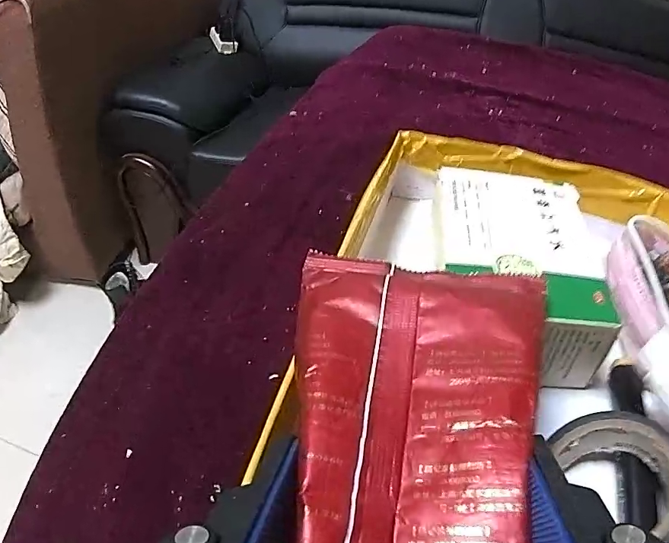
What's the camera depth reading for the spot at 371,515? Measure in centimeters. Use a full sentence.
Answer: Looking through the camera, the spot at 371,515 is about 9.5 cm away.
What's the camera depth reading for the spot at 453,136? Measure in centimeters. Use a full sentence.
Answer: Looking through the camera, the spot at 453,136 is about 35.2 cm away.
What's the camera depth reading for the spot at 534,33? Measure in centimeters. Use a full sentence.
Answer: Looking through the camera, the spot at 534,33 is about 121.2 cm away.
What's the camera depth reading for the spot at 534,368? Measure in centimeters. Use a full sentence.
Answer: Looking through the camera, the spot at 534,368 is about 11.4 cm away.
